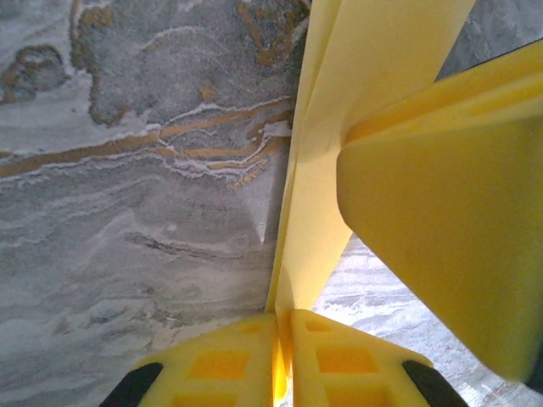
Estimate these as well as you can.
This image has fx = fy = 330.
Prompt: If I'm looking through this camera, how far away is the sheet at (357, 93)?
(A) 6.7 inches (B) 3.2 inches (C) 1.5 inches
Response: (B)

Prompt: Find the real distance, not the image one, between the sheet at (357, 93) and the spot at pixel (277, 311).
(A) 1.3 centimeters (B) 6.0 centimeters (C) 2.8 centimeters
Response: (B)

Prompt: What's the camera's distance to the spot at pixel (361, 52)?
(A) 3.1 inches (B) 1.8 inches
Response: (A)

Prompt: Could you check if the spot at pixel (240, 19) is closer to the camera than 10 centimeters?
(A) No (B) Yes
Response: (B)

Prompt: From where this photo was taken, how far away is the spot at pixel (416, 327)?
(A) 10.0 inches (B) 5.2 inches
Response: (B)

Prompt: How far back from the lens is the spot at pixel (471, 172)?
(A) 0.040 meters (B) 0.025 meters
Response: (A)

